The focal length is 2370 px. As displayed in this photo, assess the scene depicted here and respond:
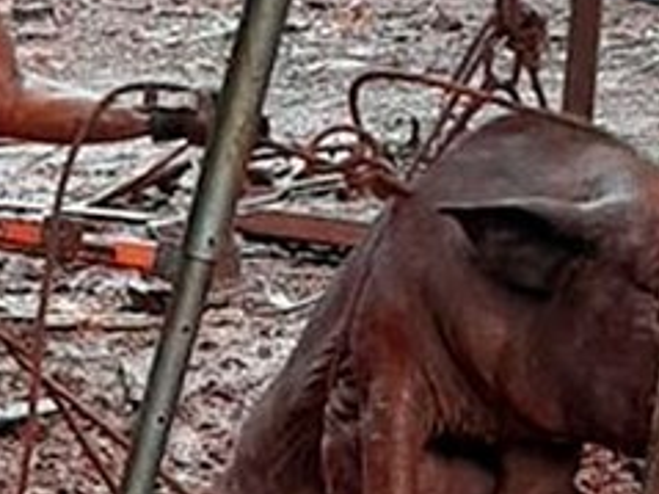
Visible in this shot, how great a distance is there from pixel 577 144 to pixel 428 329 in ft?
1.49

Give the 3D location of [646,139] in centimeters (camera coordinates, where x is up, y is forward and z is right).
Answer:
(50, 1106, 149)

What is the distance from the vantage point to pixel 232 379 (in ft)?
24.3

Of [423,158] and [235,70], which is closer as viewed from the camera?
[235,70]

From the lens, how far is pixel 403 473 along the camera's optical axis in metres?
4.34

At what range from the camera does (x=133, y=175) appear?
32.4ft

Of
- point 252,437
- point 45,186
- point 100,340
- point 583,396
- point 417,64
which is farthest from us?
point 417,64

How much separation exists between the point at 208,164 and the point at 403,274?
455mm

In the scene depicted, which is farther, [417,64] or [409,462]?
[417,64]

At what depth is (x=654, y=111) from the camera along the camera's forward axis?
12.0m

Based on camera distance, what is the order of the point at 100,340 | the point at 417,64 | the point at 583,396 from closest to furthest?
1. the point at 583,396
2. the point at 100,340
3. the point at 417,64

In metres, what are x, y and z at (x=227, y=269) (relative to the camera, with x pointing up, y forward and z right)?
(-0.08, 8.36, -0.36)

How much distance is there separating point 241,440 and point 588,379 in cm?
115

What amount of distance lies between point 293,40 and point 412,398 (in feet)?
35.4

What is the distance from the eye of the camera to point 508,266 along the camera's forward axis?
167 inches

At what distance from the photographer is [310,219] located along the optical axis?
29.3 ft

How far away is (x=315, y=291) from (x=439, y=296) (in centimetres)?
409

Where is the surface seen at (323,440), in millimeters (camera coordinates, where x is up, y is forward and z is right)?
(-376, 4645, -10)

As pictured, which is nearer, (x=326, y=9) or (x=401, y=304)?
(x=401, y=304)

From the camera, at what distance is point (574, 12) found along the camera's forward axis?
6351 mm

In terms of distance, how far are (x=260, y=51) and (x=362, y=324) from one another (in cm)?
60

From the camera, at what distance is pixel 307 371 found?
479 centimetres

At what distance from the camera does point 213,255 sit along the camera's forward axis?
4206 mm
